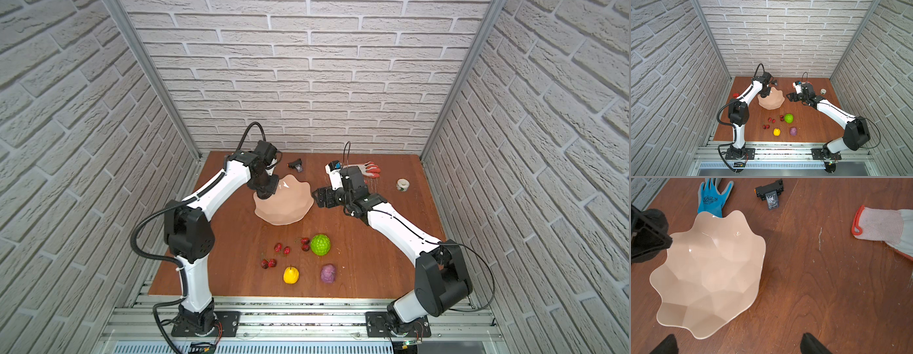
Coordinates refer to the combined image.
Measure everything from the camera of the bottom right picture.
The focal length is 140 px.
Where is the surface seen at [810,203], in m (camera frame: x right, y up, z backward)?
(0.086, 0.141, -0.367)

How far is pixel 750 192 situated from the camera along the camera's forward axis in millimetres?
410

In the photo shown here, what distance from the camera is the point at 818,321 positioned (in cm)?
27.2

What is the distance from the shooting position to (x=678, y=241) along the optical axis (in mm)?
317

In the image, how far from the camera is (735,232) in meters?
0.312

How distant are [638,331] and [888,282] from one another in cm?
52.1

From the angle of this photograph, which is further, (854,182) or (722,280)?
(854,182)

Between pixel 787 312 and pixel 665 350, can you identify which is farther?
pixel 787 312

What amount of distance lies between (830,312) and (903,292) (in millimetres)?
109

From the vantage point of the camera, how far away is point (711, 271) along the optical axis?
323mm

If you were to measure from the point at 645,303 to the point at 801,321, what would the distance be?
1.255 feet

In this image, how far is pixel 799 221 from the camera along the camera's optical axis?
0.352 m

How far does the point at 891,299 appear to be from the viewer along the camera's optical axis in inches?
10.89

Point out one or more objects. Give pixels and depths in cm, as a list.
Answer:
- white-and-orange glove (907,232): 30.3 cm
- dark bumpy avocado (658,220): 17.7 cm
- small black relay (770,193): 36.8 cm
- peach-pink fruit bowl (710,272): 32.2 cm
- blue glove (713,195): 41.4 cm

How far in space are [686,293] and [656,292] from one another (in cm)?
11.9

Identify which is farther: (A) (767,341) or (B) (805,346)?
(A) (767,341)

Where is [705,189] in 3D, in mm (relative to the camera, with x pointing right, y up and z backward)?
(-211, 230, -415)

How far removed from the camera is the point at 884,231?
12.14 inches
